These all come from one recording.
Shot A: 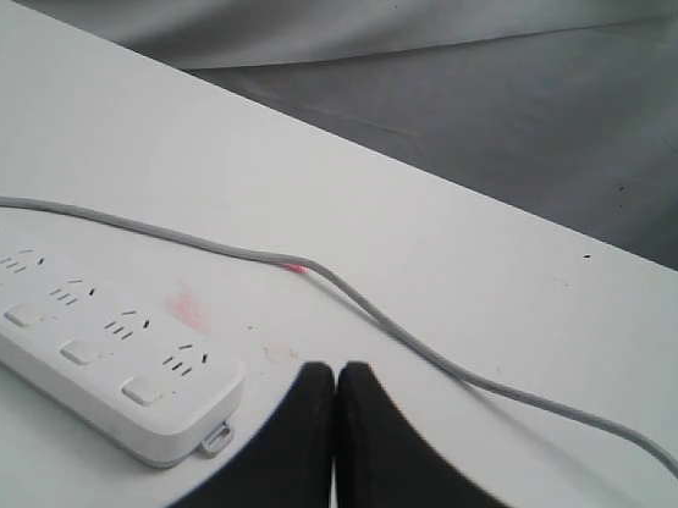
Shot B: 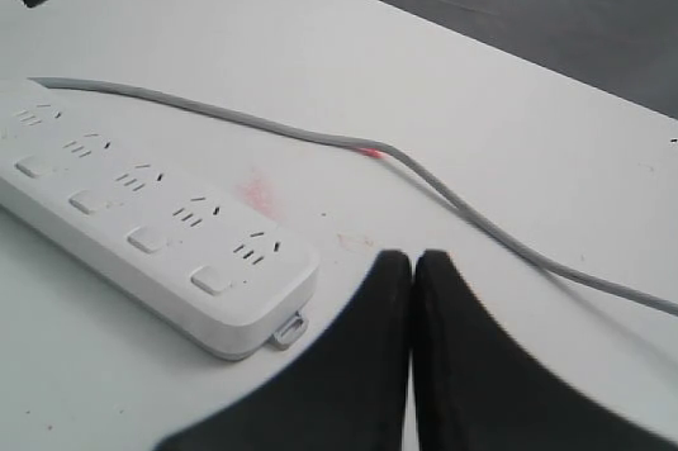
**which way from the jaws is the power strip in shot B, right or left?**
left

